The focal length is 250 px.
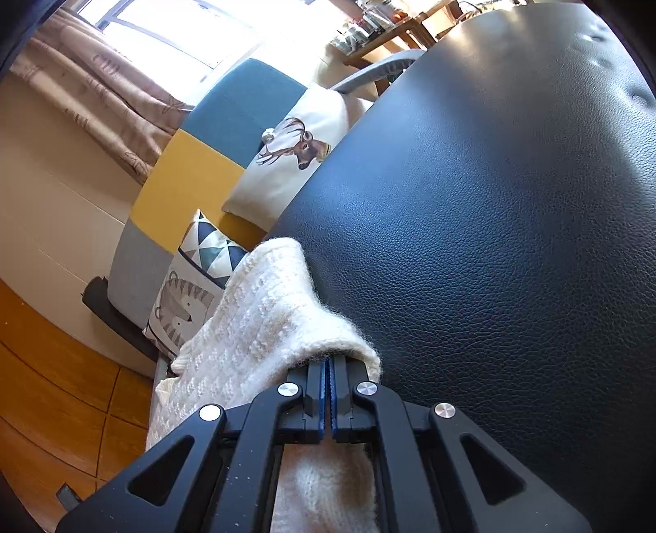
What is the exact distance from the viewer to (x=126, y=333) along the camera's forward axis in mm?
875

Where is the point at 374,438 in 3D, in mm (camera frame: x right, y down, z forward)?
(15, 52, 67)

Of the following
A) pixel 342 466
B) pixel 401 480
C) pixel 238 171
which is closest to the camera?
pixel 401 480

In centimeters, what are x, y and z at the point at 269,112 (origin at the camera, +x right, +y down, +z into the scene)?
(-21.3, -61.3, 80.1)

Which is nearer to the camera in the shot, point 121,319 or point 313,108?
point 313,108

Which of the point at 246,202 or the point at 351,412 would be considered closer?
the point at 351,412

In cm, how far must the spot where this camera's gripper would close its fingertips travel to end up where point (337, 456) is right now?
5.9

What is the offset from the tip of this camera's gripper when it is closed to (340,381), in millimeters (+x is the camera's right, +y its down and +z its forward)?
(4, 4, -41)

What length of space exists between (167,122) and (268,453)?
1132 mm

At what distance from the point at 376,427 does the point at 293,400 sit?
0.029 meters

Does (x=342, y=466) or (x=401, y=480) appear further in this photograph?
(x=342, y=466)

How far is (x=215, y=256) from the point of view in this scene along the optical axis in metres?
0.725

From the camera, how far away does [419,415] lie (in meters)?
0.071

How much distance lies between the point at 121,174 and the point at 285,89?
844 millimetres

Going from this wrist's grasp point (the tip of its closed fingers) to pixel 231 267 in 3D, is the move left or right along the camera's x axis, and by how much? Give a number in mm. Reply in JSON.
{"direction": "left", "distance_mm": 287}

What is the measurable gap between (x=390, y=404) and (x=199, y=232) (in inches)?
31.67

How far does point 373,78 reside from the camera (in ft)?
1.792

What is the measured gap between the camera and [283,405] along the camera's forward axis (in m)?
0.074

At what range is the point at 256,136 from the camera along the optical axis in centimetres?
80.4

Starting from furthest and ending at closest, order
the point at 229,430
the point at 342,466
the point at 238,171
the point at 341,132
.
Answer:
the point at 238,171, the point at 341,132, the point at 342,466, the point at 229,430

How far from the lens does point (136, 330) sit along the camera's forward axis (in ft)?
2.897

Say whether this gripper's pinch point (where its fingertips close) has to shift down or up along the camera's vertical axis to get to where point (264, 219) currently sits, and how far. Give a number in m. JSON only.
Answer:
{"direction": "up", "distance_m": 0.195}

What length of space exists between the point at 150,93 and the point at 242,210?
0.702 meters

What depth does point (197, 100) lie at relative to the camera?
839mm

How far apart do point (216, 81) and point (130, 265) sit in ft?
3.028

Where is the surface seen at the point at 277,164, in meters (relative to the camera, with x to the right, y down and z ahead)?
(-0.139, -0.318, 0.676)

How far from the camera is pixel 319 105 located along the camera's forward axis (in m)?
0.666
